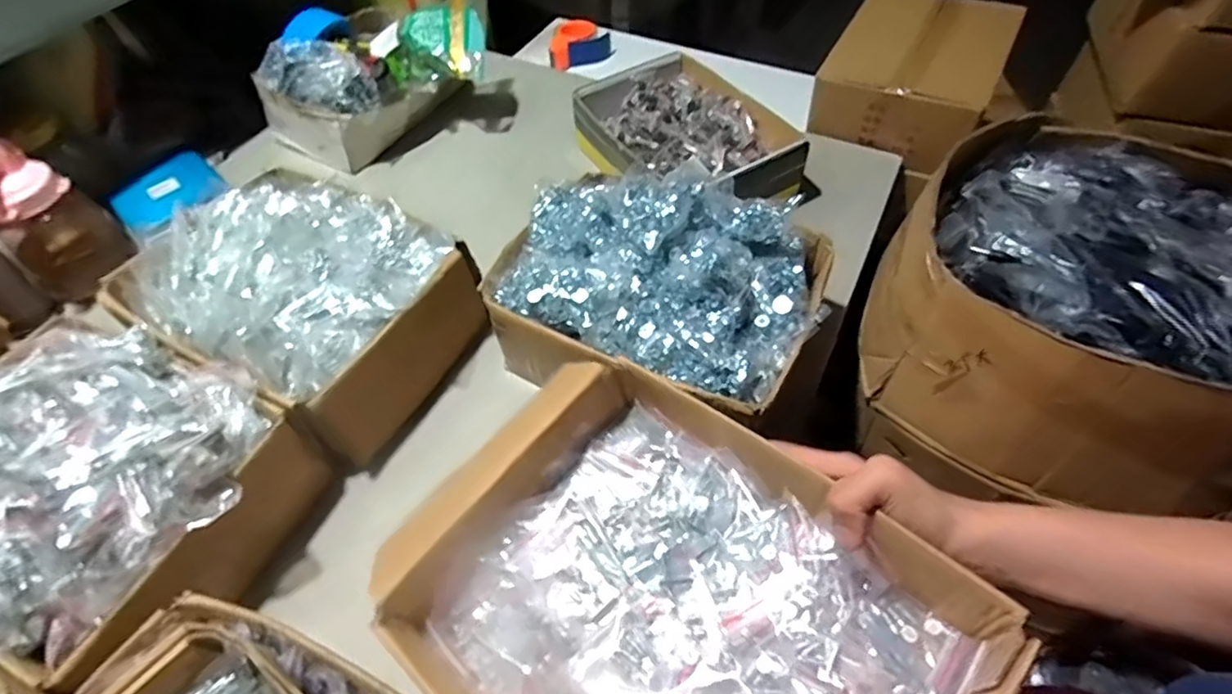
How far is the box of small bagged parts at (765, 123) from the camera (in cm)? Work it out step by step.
Opposite edges: (572, 99), (807, 142)
Real span ≈ 36.5 cm
Apparent span = √((807 - 572)² + (142 - 99)²) = 239 px
Focal length ≈ 590 px
Depth = focal length × real span / apparent span = 590 × 36.5 / 239 = 90.1 cm
